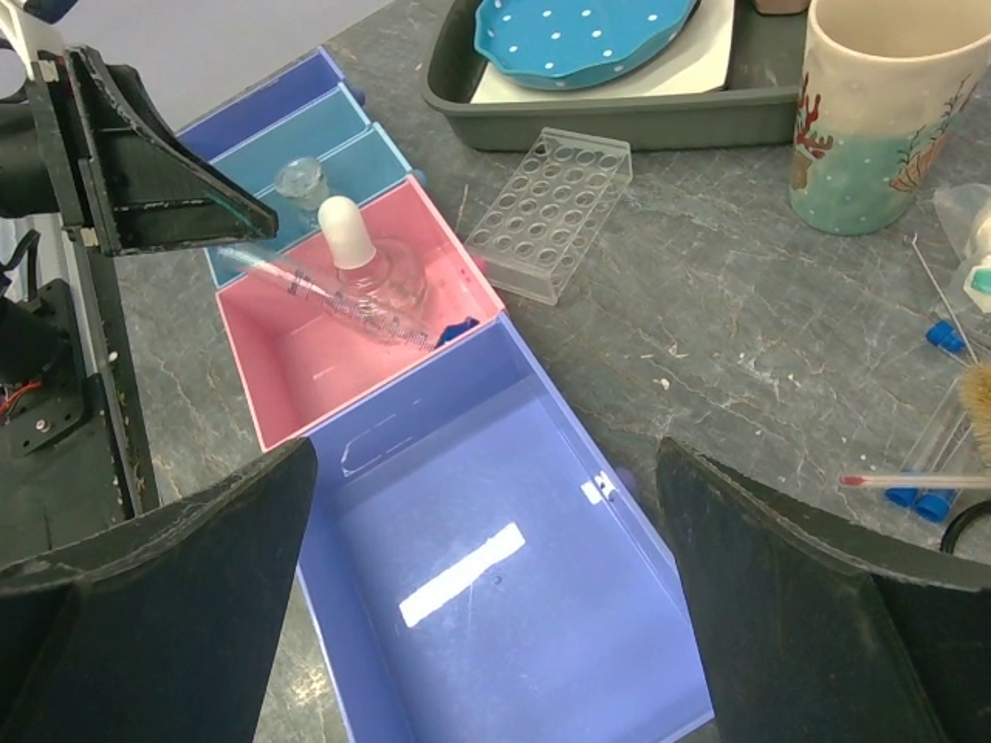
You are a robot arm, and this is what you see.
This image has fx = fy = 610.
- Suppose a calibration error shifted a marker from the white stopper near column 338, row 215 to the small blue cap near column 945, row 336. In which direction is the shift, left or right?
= right
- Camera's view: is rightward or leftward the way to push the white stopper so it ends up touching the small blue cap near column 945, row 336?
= rightward
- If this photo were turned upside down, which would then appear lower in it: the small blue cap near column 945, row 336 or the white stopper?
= the white stopper
